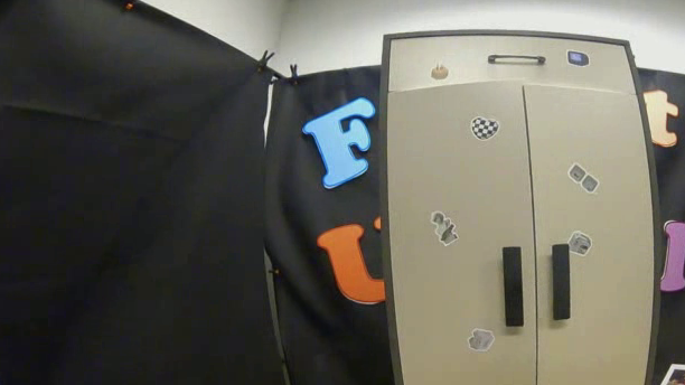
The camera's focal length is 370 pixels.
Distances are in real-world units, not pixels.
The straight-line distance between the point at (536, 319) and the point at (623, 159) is 37.1 centimetres.
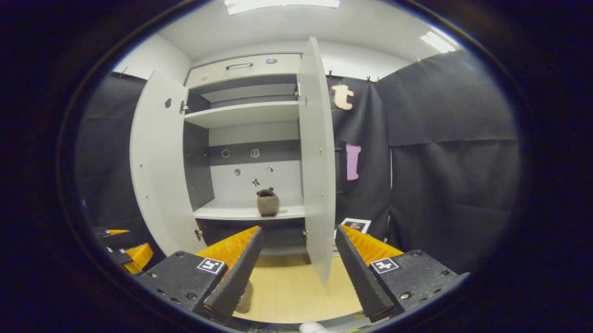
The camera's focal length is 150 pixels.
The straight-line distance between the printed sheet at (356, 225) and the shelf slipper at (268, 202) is 57.2 centimetres.
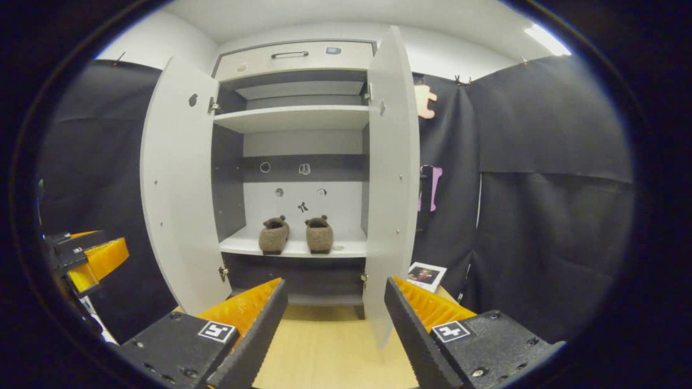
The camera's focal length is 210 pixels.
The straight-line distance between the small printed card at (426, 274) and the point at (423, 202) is 49.8 centimetres.
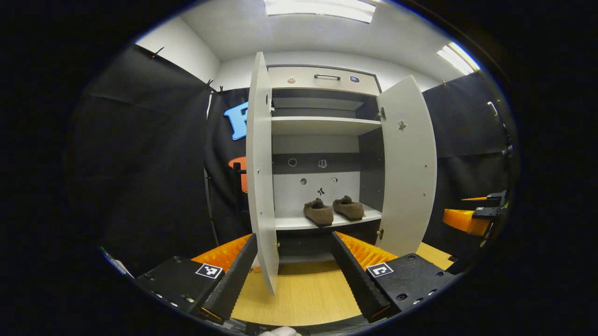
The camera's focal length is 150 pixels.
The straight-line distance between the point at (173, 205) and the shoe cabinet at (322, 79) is 112.3 centimetres.
